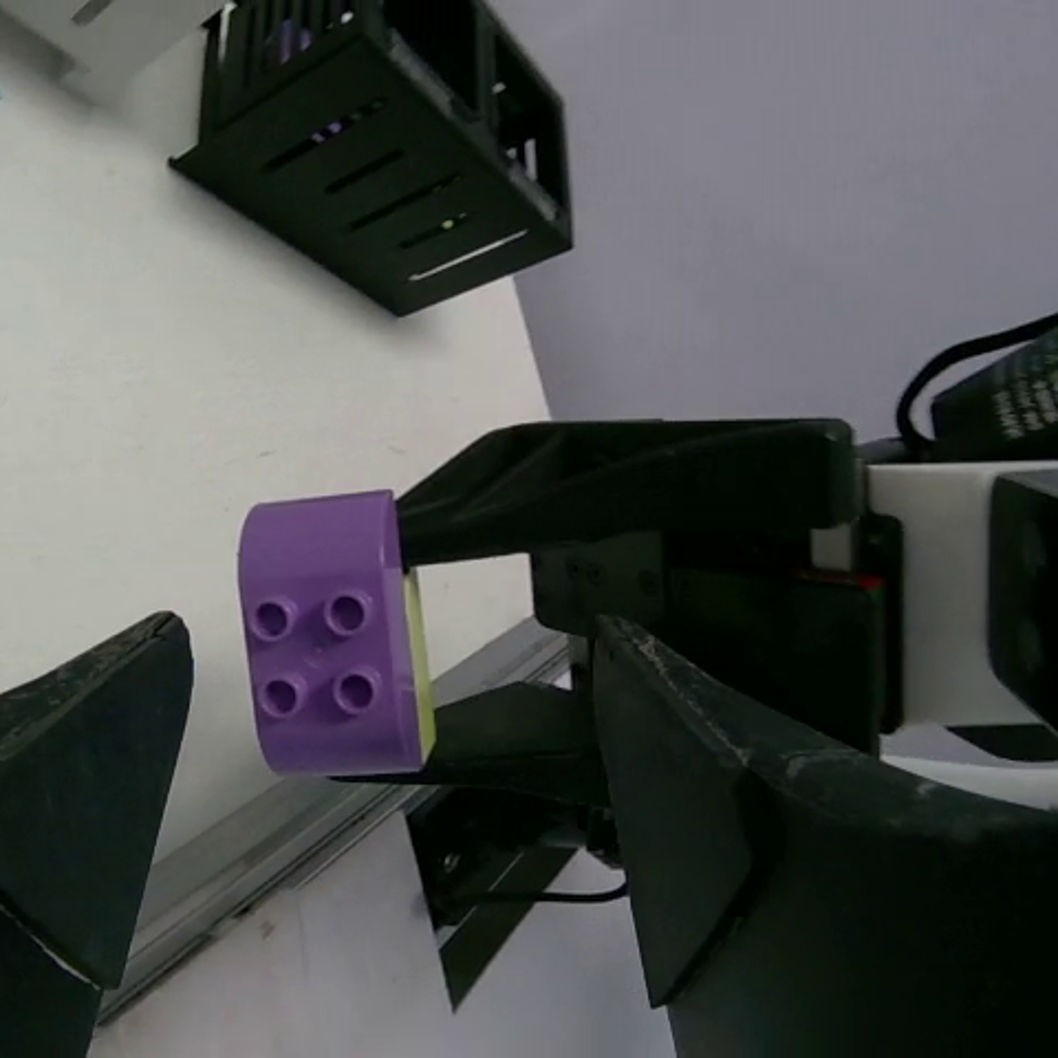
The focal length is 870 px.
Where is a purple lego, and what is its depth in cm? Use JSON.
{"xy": [322, 629], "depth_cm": 18.1}
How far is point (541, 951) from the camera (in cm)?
57.8
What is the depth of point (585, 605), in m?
0.242
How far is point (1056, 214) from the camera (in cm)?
57.6
